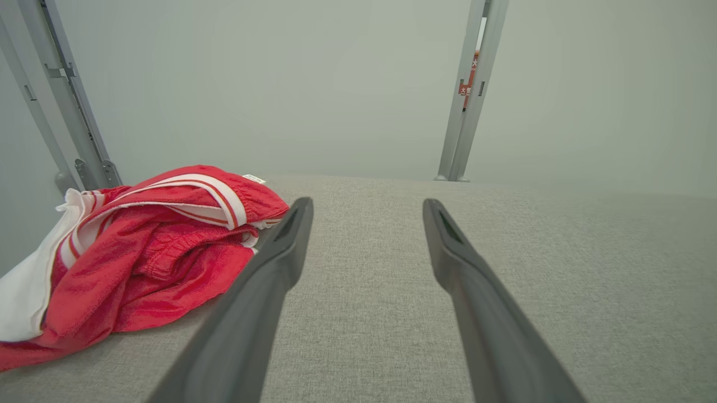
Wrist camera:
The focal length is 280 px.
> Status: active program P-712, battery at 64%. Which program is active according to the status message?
The active program is P-712.
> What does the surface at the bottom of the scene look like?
It is a flat, grey surface with a fabric-like texture.
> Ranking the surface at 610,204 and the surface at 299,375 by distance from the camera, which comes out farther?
The surface at 610,204 is farther.
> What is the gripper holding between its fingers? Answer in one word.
Nothing
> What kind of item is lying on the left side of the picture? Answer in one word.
Clothing
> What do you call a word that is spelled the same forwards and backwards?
A palindrome
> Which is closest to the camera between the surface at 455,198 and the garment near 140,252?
The closer one is the garment near 140,252.
